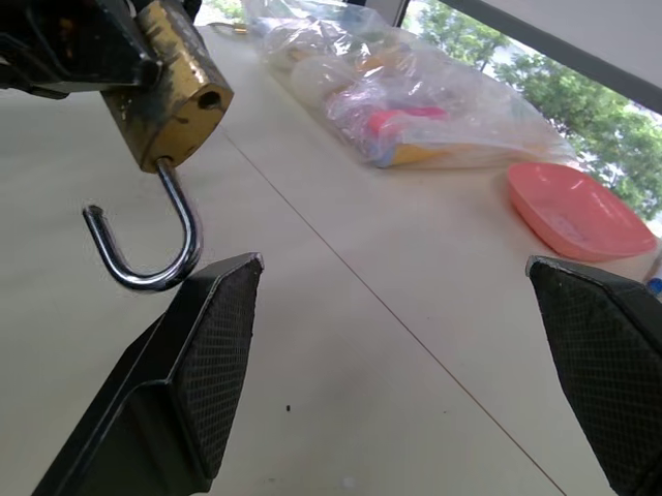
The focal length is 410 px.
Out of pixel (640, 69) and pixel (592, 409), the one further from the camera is pixel (640, 69).
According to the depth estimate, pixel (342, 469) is 19.8 centimetres from the camera.
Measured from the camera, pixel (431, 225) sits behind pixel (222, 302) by 31.2 centimetres.
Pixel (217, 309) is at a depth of 7.2 centimetres.
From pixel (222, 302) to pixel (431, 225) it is 33.6 centimetres.
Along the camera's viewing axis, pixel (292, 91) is 49.0 centimetres out.
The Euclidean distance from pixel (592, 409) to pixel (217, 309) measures 7.0 centimetres.
